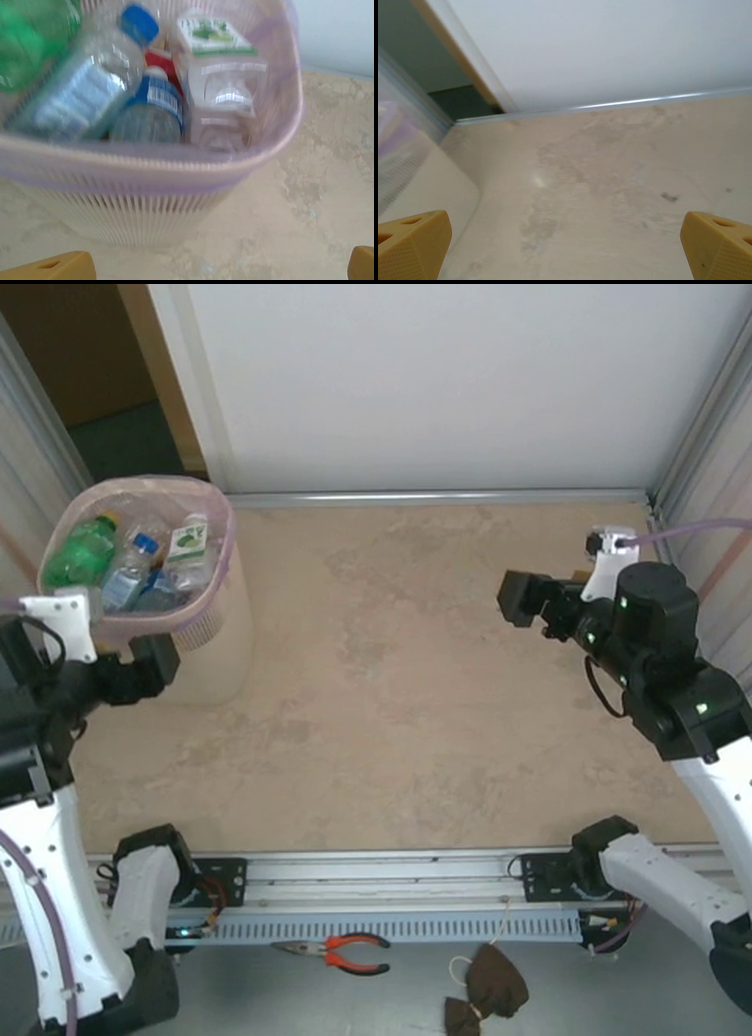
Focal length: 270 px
<question>how much left or right till im lined up with the green bottle at pixel (27,41)
Use centimetres. Positive means right.</question>
<answer>-13.7</answer>
<question>For the fingers to point straight at the blue cap at pixel (139,25), how much horizontal and vertical travel is needed in centimetres? Count right and down as positive.</question>
<answer>[-6.7, -7.8]</answer>
<question>Which vertical adjustment, up or down in the camera picture, aims the jaws straight at the blue-labelled bottle at pixel (154,102)?</question>
<answer>up</answer>
<question>How far ahead, along the approach direction, is the blue-labelled bottle at pixel (154,102) from the gripper fingers in centimetres?</question>
<answer>16.2</answer>
<question>From the wrist camera, does the blue-labelled bottle at pixel (154,102) show up left or right of the gripper?</question>
<answer>left</answer>
